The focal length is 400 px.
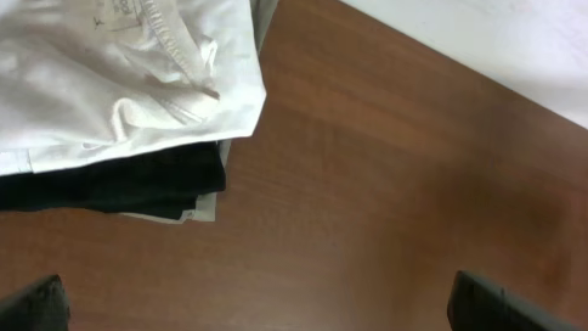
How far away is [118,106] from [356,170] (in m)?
0.299

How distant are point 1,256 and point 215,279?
18.1 cm

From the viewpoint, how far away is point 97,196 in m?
0.288

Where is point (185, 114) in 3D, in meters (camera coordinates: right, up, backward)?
(-0.078, 0.036, -0.277)

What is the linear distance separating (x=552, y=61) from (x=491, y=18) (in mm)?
130

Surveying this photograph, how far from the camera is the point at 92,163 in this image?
0.928 feet

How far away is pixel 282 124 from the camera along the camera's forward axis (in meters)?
0.430

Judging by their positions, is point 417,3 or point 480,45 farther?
point 480,45

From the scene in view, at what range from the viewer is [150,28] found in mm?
260

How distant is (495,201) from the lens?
1.935ft

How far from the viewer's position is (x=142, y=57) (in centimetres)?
25.7

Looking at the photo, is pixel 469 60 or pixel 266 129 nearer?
pixel 266 129

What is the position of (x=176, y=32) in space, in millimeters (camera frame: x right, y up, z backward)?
(-82, 93, -267)

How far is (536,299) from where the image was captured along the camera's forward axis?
618 millimetres

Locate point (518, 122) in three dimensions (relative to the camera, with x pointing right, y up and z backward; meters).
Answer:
(0.343, 0.067, -0.631)

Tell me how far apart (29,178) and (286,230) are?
0.245 m

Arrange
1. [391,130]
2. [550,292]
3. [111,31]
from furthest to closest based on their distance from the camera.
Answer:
[550,292], [391,130], [111,31]

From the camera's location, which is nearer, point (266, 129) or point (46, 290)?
point (46, 290)

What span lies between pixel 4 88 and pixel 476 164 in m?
0.561

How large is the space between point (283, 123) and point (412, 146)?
187mm

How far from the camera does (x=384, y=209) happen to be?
49.0 centimetres

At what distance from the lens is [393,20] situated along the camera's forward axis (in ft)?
1.664

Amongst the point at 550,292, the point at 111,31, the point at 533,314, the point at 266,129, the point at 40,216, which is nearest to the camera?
the point at 533,314
